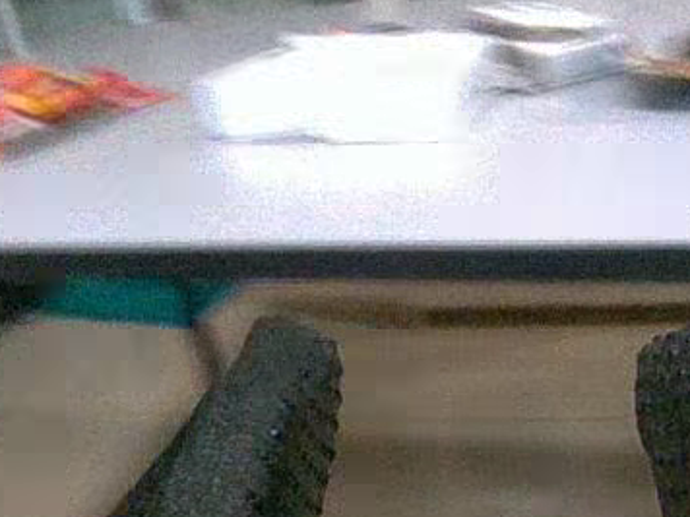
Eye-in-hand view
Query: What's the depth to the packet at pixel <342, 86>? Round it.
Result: The picture puts the packet at pixel <342, 86> at a depth of 17 inches.
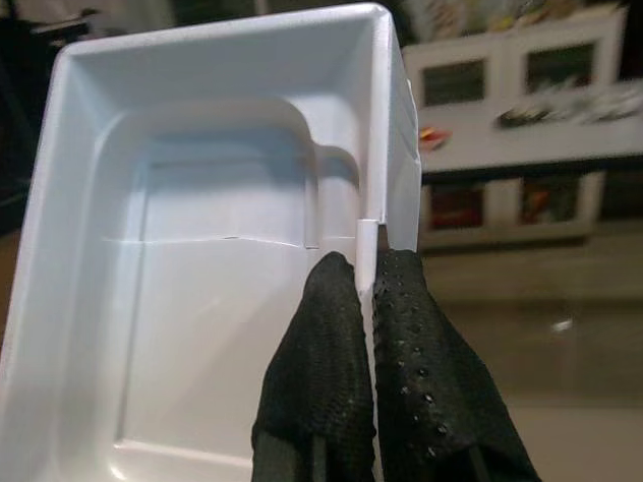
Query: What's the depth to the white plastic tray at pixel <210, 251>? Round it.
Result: The picture puts the white plastic tray at pixel <210, 251> at a depth of 5 inches.
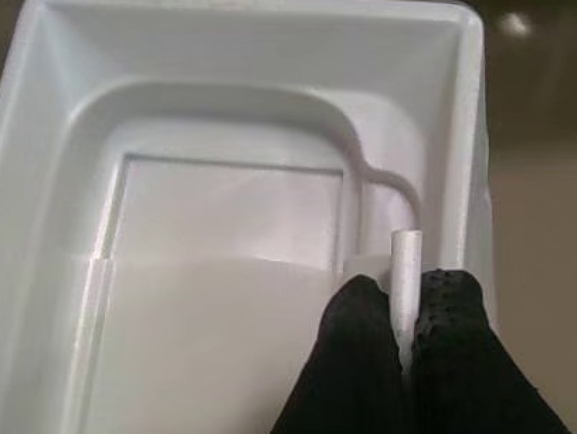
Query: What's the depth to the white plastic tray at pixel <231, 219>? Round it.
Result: The picture puts the white plastic tray at pixel <231, 219> at a depth of 5 inches.
